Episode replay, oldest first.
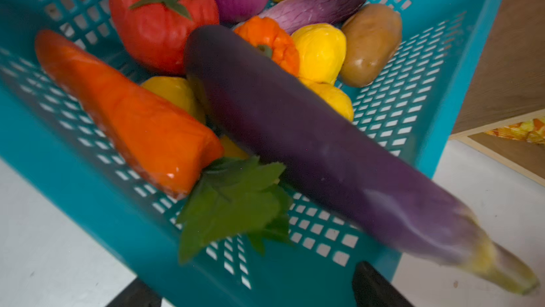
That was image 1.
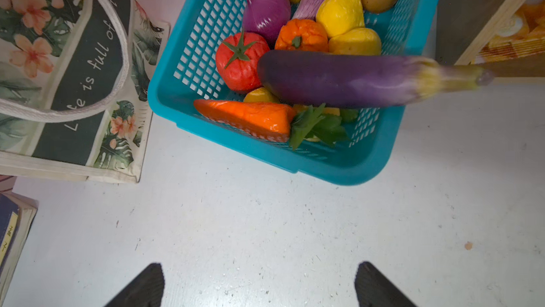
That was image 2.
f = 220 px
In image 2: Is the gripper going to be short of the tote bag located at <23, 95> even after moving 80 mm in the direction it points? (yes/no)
Yes
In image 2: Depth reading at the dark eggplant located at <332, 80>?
About 181 mm
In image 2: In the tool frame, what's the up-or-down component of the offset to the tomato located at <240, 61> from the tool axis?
Up 53 mm
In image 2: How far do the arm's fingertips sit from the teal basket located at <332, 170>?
About 108 mm
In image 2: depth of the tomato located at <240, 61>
About 285 mm
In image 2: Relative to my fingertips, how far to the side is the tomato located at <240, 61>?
Left 21 mm
